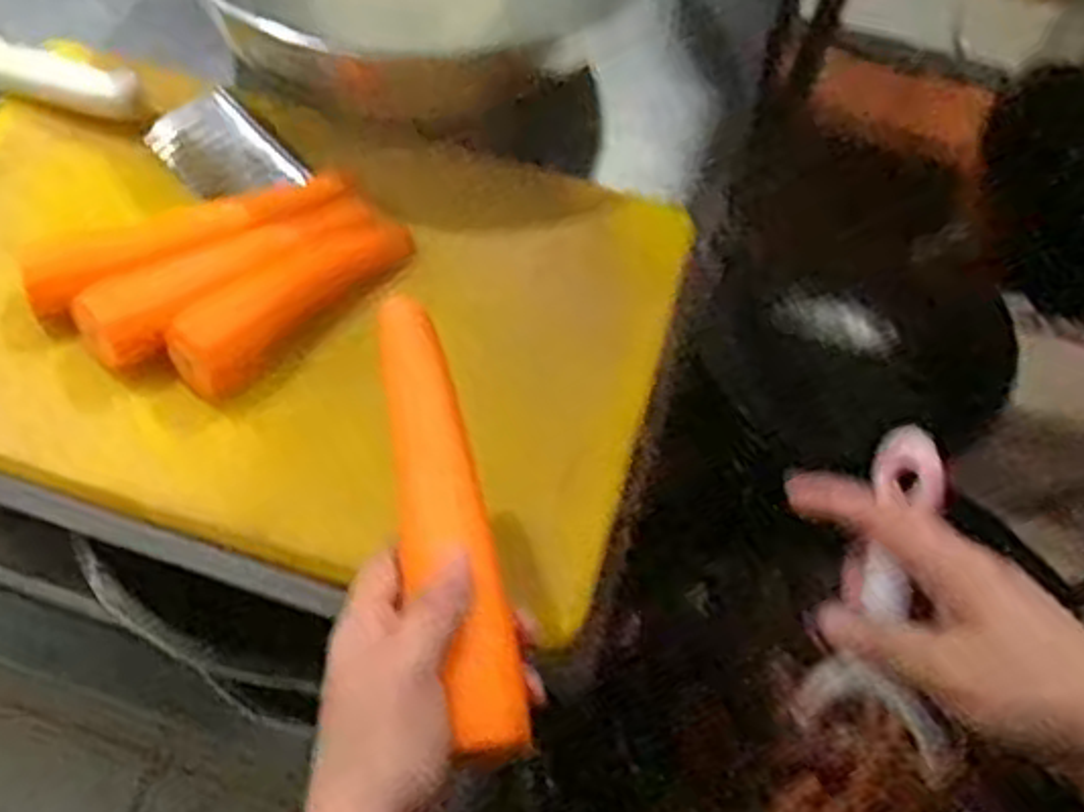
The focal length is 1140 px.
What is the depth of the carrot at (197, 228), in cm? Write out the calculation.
Edges: (29, 303), (337, 174)
Real size ≈ 19.4 cm
Apparent size = √((337 − 29)² + (303 − 174)²) = 334 px
Depth = focal length × real size / apparent size = 1140 × 19.4 / 334 = 66.2 cm
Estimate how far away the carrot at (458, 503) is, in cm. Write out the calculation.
Edges: (382, 302), (499, 757)
Real size ≈ 18.7 cm
Apparent size = √((499 − 382)² + (757 − 302)²) = 470 px
Depth = focal length × real size / apparent size = 1140 × 18.7 / 470 = 45.4 cm
